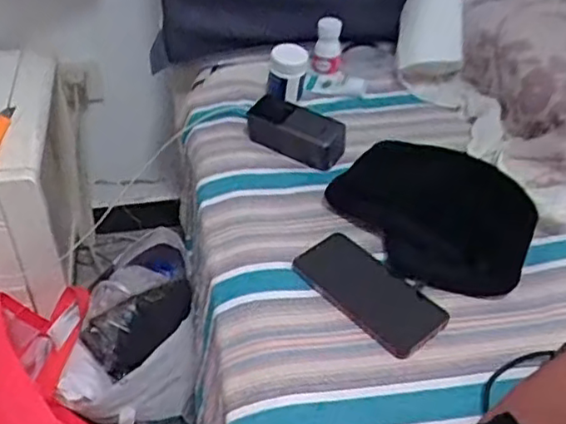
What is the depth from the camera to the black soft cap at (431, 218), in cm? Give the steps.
Edge pixels: (328, 183), (530, 245)
Real size parallel to the image plane ≈ 25.6 cm
Apparent size = √((530 - 328)² + (245 - 183)²) = 211 px
Focal length ≈ 650 px
Depth = focal length × real size / apparent size = 650 × 25.6 / 211 = 78.9 cm
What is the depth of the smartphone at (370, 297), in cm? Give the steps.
Edge pixels: (314, 245), (429, 341)
Real size parallel to the image plane ≈ 16.4 cm
Apparent size = √((429 - 314)² + (341 - 245)²) = 150 px
Depth = focal length × real size / apparent size = 650 × 16.4 / 150 = 71.1 cm
